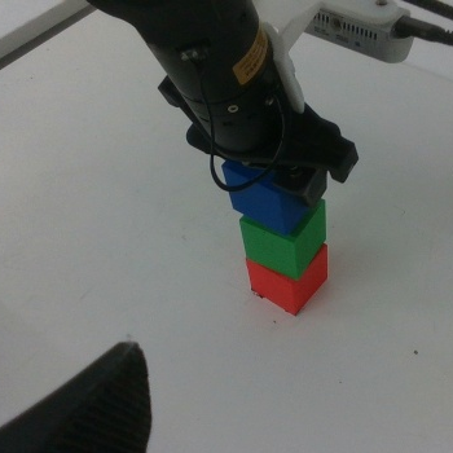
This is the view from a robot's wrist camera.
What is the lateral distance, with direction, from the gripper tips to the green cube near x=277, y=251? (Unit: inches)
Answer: 0.8 inches left
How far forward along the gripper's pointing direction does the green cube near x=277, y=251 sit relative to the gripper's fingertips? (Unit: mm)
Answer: 327 millimetres
